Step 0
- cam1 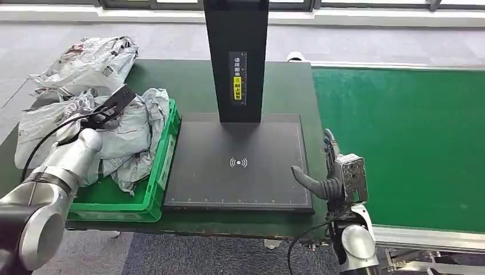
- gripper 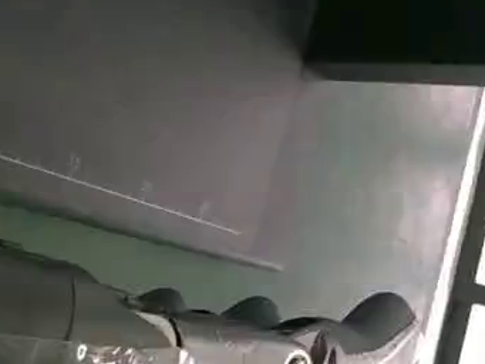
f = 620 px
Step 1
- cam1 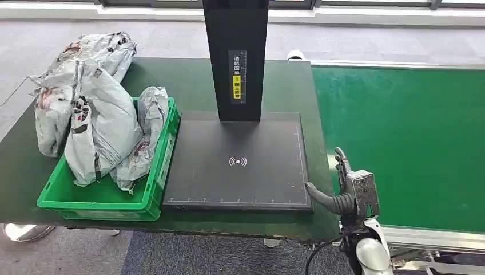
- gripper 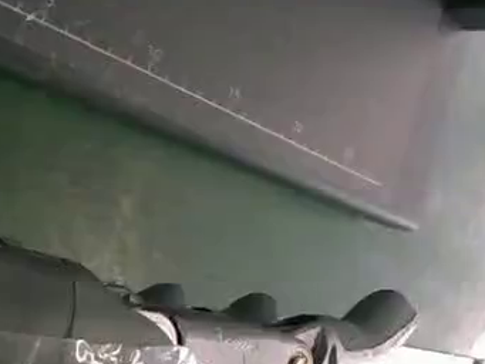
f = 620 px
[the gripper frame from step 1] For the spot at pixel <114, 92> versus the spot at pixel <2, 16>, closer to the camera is the spot at pixel <2, 16>.
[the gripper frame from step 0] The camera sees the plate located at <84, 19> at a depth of 0.290 meters.
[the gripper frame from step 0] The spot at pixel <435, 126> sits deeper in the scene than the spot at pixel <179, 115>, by 0.314 meters.
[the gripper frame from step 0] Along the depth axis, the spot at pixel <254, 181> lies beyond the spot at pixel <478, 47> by 0.065 meters.
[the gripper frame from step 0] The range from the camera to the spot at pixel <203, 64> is 0.354 meters.
